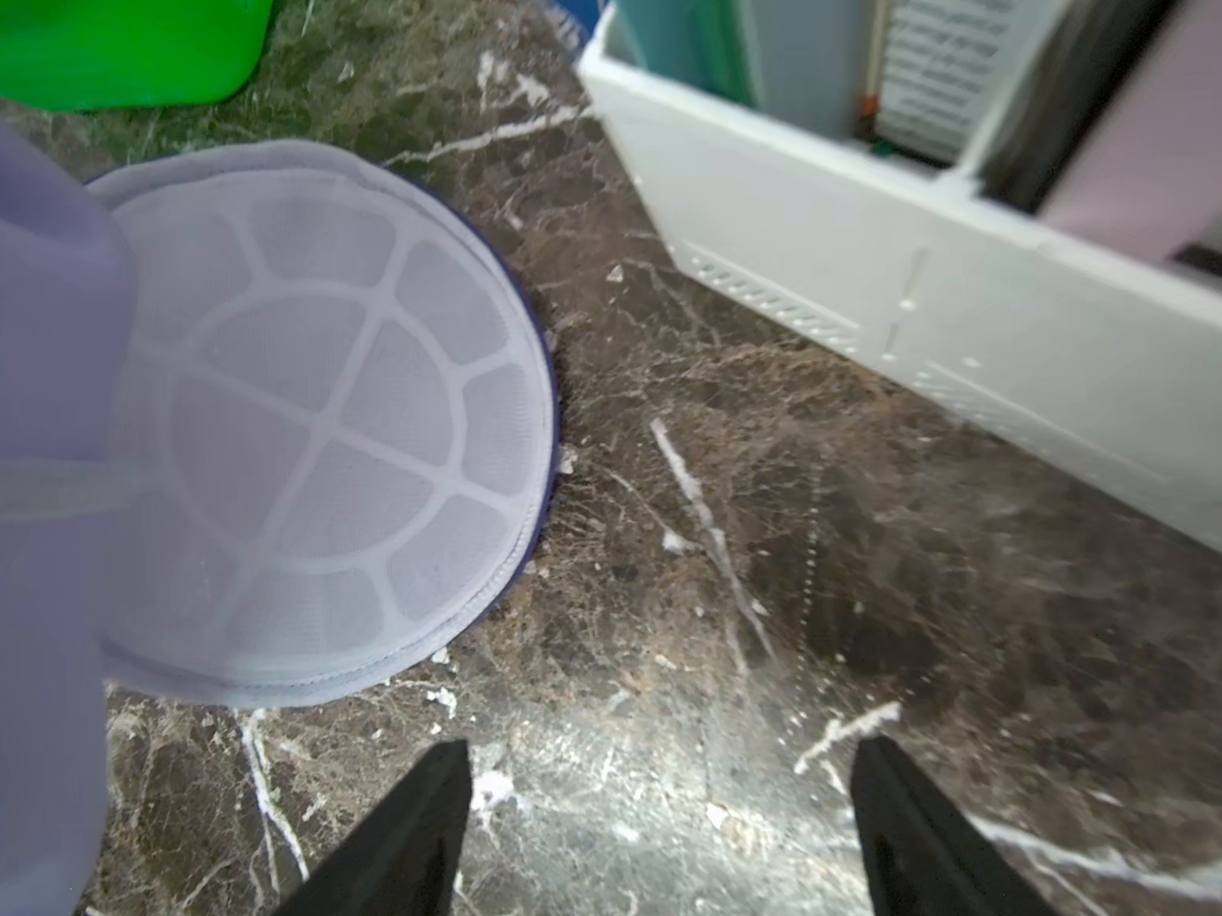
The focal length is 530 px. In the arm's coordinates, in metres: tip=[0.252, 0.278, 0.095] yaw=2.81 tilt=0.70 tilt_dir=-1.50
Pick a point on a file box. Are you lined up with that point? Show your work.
File box: pixel (965, 342)
Going straight down, the gripper lands at: (738, 682)
Offset right in the picture ≈ 0.064 m
Offset up in the picture ≈ 0.083 m
Picture right, in the arm's axes = (cos(yaw), sin(yaw)) = (cos(2.81), sin(2.81)) = (-0.946, 0.326)
Picture up, in the arm's axes = (-sin(yaw), cos(yaw)) = (-0.326, -0.946)
Move = offset right * picture right + offset up * picture up = 0.064 * (-0.946, 0.326) + 0.083 * (-0.326, -0.946) = (-0.088, -0.058) m
Goal = tip + move = (0.252, 0.278) + (-0.088, -0.058) = (0.164, 0.220) m
Distance to move = sqrt((-0.088)^2 + (-0.058)^2) = 0.105 m
Lined up (within 0.02 m)? 0.105 >= 0.02, so no
